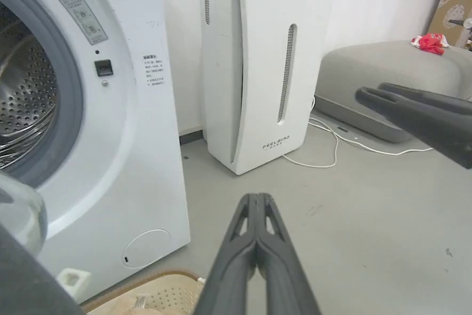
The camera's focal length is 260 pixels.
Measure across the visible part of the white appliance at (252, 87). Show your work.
True size ≈ 39.6 cm
Edges: (203, 87), (314, 87)
Size in pixels = 314 - 203 = 111 px
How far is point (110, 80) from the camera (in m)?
0.396
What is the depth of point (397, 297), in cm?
66.4
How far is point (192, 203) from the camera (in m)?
0.856
